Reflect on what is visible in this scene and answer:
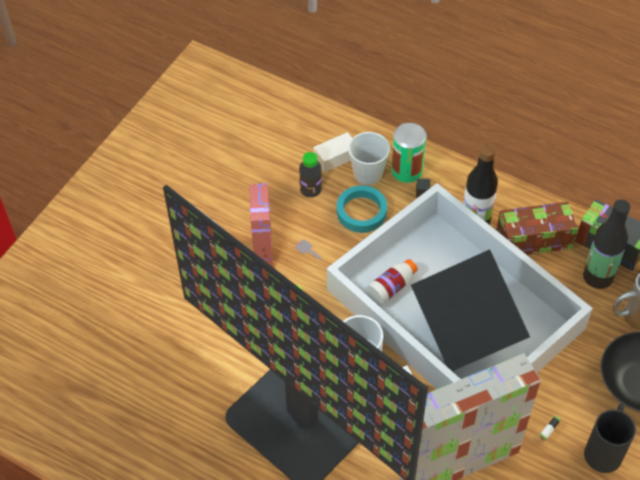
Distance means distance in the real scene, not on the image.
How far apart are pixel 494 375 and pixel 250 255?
44.2 centimetres

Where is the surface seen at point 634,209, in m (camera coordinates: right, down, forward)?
(0.846, -0.082, 3.178)

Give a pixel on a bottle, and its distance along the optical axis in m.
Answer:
[607,248], 2.188 m

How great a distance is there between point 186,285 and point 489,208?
63.4 centimetres

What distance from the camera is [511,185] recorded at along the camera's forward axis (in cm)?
244.5

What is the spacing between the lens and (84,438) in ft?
6.973

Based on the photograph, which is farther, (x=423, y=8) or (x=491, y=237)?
(x=423, y=8)

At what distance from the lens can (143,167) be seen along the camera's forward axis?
2.481m

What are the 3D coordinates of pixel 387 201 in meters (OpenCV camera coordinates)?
(0.139, -0.079, 2.424)

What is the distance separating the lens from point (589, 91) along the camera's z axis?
134.73 inches

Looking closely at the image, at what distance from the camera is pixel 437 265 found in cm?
232.9

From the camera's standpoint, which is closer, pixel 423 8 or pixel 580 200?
pixel 580 200

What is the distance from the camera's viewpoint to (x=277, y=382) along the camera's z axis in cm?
217.6

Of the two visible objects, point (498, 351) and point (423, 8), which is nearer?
point (498, 351)

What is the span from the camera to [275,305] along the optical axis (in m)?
1.830

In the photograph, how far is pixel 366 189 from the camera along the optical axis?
7.914ft

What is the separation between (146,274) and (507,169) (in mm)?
1296

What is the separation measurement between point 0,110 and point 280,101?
116.8cm
